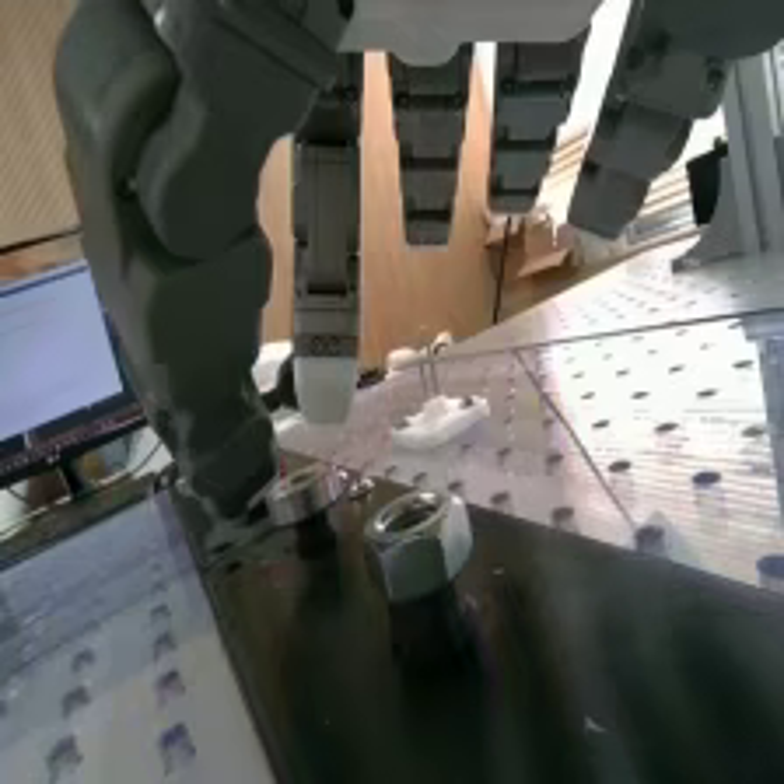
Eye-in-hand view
Consider two claims. First: the hex nut @ [418, 544] is farther from the lens than the black-framed monitor @ [68, 393]. Second: the black-framed monitor @ [68, 393] is farther from the lens than the hex nut @ [418, 544]. Which one is correct, the first claim or the second claim?
the second claim
Reading the image from its left edge, does the black-framed monitor @ [68, 393] come later than the hex nut @ [418, 544]?
no
Dragging both straight at the camera, does the black-framed monitor @ [68, 393] reach it before the hex nut @ [418, 544]?
no
Splitting the picture with one vertical line so the black-framed monitor @ [68, 393] and the hex nut @ [418, 544] land on different sides, which side gets the hex nut @ [418, 544]: right or left?
right
